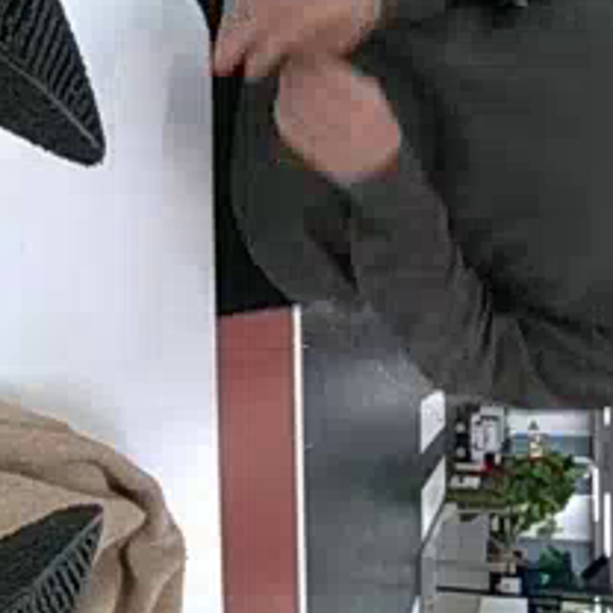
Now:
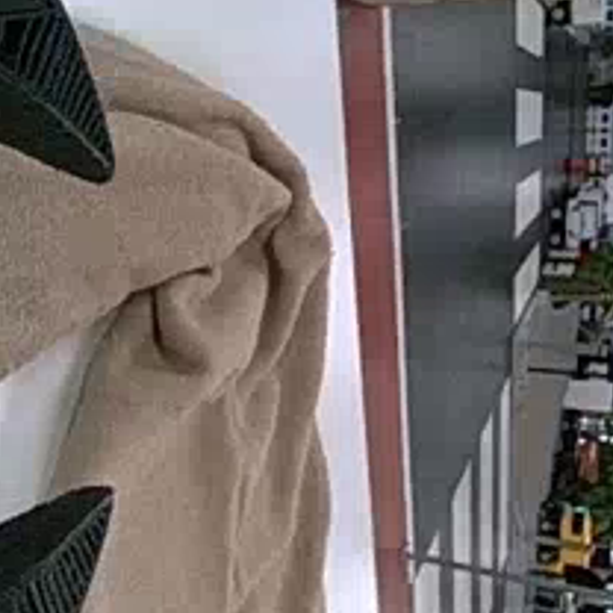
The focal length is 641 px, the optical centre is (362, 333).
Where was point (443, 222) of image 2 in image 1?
[346, 443]
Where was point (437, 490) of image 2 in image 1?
out of view
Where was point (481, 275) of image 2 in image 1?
[388, 489]
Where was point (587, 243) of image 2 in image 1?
[492, 456]
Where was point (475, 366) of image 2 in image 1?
[383, 587]
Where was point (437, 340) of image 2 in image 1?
[341, 561]
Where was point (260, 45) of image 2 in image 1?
[137, 361]
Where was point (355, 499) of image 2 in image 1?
out of view
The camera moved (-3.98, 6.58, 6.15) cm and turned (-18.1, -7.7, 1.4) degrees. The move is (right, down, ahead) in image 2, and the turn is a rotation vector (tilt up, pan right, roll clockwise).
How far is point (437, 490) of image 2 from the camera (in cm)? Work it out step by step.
Same point in image 1: out of view, so can't triangulate
Estimated depth ≈ 430.8 cm
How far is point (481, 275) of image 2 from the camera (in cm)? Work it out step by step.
Same point in image 1: (388, 489)
Lens distortion: small
Corrected for the turn = (388, 489) rotated by (18.1, 7.7, -1.4) degrees = (476, 282)
Disparity in y = 282 − 275 = 7 px, too small to triangulate
Estimated depth ≈ 519.4 cm
